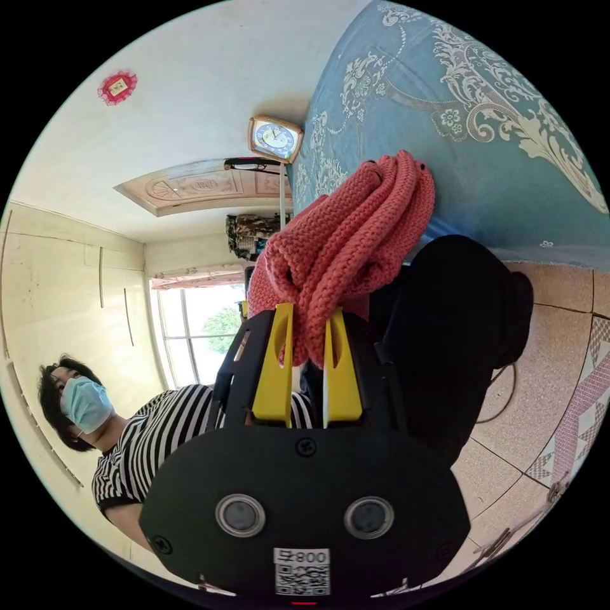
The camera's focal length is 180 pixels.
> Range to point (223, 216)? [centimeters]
About 224.2 cm.
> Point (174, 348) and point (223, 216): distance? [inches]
My estimate is 115.9 in.
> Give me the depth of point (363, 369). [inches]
Approximately 2.9 in.
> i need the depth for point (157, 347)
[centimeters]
It's about 296.7 cm away.
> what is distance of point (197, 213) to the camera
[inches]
Close to 78.5 in.
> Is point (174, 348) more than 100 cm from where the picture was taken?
Yes
